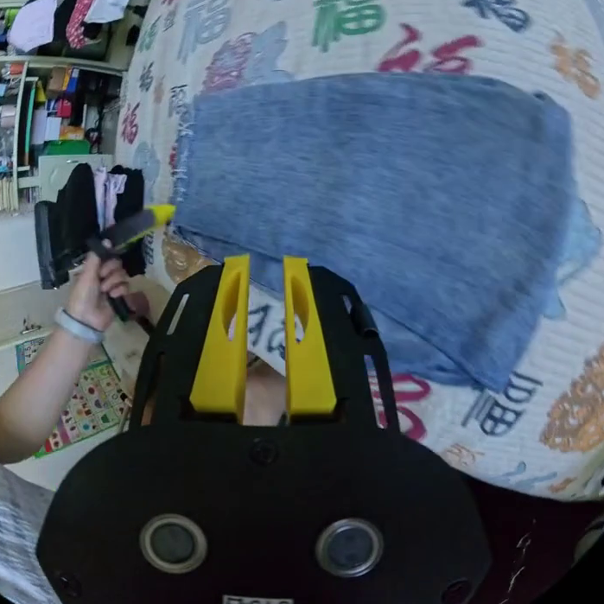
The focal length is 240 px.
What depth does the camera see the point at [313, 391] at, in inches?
Roughly 2.6 in.
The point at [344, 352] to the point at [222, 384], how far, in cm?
Approximately 3.8 cm.
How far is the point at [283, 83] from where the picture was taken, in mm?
It's about 183 mm away.
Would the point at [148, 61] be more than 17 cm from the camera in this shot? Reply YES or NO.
YES.
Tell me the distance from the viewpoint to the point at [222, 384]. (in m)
Close to 0.065 m.
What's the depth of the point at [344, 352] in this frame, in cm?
Depth: 7.7 cm.
